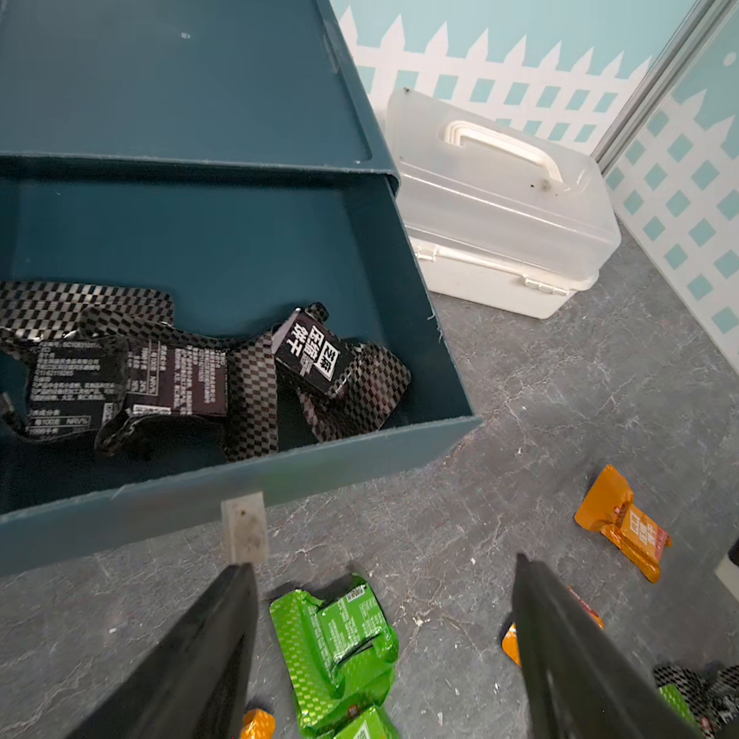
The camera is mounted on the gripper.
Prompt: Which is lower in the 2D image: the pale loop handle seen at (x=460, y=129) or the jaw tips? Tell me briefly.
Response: The jaw tips are lower in the 2D image.

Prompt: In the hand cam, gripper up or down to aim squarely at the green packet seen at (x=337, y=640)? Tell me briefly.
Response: Down, in the image.

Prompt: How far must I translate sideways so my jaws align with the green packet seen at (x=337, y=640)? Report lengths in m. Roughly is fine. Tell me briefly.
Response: Best guess: 0.03 metres left.

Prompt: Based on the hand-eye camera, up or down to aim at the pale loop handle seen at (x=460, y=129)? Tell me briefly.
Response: Shift up.

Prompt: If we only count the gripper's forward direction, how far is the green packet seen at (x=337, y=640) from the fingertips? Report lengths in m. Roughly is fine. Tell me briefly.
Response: It's 0.11 metres.

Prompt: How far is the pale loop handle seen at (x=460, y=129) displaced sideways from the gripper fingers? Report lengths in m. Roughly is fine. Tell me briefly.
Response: Roughly 0.08 metres right.

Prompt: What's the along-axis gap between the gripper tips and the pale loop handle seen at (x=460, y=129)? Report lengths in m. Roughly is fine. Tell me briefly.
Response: Around 0.41 metres forward.

